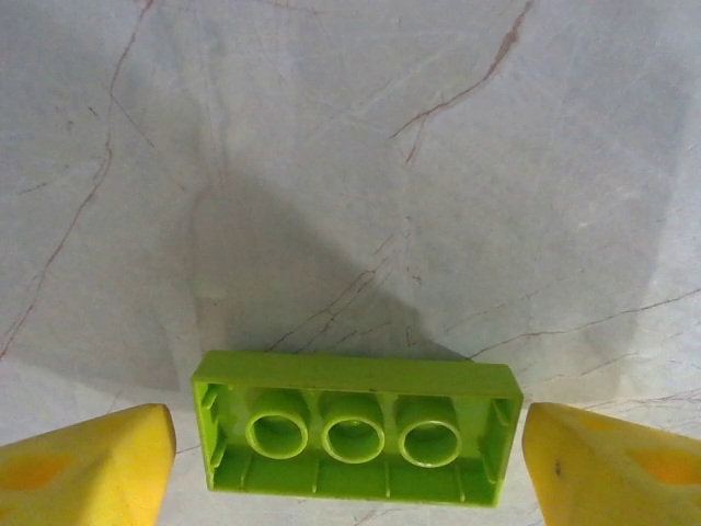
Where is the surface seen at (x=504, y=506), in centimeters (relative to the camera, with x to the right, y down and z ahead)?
(4.2, 6.4, 11.2)

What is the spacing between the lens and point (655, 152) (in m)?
0.075

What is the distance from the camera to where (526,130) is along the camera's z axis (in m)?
0.075

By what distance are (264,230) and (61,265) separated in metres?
0.045

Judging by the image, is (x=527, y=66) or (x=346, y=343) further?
(x=346, y=343)

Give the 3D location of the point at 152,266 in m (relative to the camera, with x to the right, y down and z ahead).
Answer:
(-0.040, 0.000, 0.089)

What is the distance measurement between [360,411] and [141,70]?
2.97 inches

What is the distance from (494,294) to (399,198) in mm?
28

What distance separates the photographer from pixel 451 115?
0.075 m

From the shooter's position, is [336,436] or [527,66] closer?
[527,66]

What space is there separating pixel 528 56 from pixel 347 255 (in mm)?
47

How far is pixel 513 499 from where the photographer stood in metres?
0.111

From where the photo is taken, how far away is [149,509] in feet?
0.274

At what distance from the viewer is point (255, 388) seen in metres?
0.090

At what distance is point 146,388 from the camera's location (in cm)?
10.3

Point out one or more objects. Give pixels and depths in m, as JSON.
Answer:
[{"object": "veined bench", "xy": [362, 164], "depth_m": 0.079}]

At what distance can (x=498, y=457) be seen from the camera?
3.45 inches
